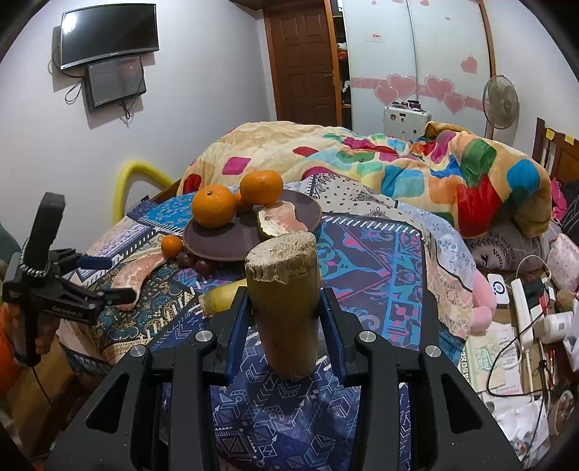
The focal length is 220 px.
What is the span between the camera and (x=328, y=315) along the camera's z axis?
0.09 metres

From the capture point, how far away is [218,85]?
5.407ft

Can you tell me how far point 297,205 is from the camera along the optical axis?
0.34 meters

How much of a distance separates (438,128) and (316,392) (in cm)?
111.3

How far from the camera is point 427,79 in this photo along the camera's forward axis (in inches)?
48.73

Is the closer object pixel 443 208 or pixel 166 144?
pixel 443 208

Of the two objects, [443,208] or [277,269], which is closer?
[277,269]

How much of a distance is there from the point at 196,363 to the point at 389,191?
0.56m

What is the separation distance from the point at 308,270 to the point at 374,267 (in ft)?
0.52

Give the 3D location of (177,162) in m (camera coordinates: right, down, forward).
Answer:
(-0.791, -0.585, 1.479)

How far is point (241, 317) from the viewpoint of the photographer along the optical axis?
94 millimetres

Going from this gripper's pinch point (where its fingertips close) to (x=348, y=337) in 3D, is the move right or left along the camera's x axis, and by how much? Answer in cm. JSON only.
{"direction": "right", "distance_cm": 2.4}

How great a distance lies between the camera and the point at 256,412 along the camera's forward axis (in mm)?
122

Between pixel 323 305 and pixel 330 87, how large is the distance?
107.68 inches

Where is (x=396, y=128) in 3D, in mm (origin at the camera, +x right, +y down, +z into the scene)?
(857, -844, 1380)

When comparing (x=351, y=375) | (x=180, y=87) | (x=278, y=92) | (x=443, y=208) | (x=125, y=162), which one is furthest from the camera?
(x=278, y=92)

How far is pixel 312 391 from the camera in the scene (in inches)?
5.25

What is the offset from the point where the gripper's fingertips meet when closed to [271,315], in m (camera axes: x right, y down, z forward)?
(-0.006, 0.000, -0.025)

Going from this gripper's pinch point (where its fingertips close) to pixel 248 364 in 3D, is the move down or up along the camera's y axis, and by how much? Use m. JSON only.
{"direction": "down", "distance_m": 0.061}

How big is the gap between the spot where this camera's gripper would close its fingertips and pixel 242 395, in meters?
0.08

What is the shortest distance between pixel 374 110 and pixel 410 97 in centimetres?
37.7

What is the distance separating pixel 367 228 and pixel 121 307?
1.073ft

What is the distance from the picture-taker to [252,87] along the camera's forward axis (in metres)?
2.14

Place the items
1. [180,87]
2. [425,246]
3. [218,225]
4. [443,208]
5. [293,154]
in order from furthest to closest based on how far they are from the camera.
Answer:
[180,87], [293,154], [443,208], [218,225], [425,246]

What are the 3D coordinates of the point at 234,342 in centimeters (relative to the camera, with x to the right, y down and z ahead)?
(-1.9, 3.9, 7.8)

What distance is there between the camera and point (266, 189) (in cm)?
29.9

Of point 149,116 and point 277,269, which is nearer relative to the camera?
point 277,269
